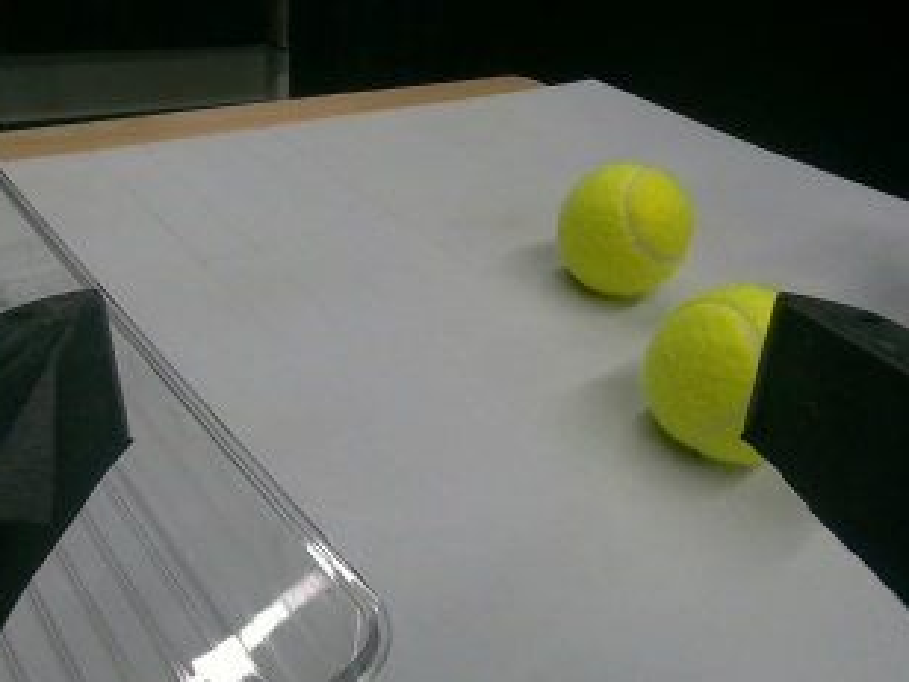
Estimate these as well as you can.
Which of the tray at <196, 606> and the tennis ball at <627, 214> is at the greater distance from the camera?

the tennis ball

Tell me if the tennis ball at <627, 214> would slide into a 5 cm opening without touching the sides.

no

